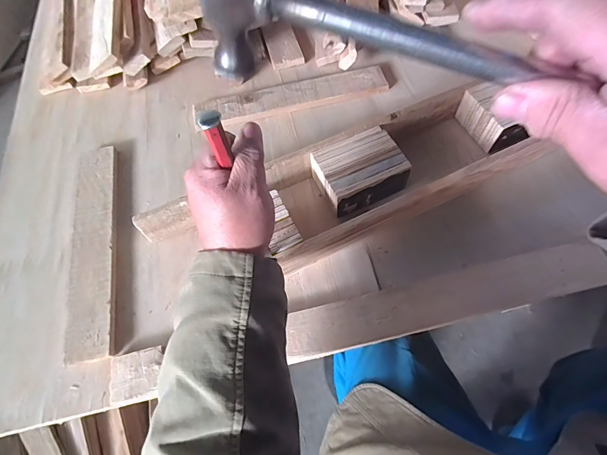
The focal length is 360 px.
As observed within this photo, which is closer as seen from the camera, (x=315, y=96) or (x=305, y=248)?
(x=305, y=248)

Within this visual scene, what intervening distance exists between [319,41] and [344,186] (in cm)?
37.2

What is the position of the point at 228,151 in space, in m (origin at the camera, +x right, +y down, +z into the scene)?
(-0.059, -0.059, 0.279)

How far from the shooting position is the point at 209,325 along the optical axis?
278 mm

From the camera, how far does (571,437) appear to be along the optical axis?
448 millimetres

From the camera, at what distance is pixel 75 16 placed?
0.728m

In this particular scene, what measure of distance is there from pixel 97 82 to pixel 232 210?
62.8 centimetres

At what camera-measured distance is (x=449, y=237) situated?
20.55 inches

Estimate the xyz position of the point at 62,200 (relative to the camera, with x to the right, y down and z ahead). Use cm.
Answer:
(-39.7, -4.5, 58.9)

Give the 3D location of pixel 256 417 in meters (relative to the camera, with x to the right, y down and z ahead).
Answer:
(-0.035, 0.142, 0.268)

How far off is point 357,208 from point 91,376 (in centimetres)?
42.4

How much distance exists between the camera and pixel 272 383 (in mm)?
285

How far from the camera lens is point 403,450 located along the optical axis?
429mm

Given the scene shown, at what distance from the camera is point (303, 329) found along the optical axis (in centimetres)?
45.5

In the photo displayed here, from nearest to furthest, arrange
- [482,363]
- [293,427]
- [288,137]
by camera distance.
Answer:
[293,427] → [288,137] → [482,363]

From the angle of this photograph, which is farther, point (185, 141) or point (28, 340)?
point (185, 141)

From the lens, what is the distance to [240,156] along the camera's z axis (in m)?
0.289

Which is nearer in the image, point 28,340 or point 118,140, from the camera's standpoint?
point 28,340

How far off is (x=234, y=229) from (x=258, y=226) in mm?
19

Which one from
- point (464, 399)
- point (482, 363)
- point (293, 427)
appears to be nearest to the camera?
point (293, 427)

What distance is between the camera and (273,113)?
25.56 inches

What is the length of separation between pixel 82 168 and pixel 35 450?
27.77 inches

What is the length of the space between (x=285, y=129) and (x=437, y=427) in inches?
19.91
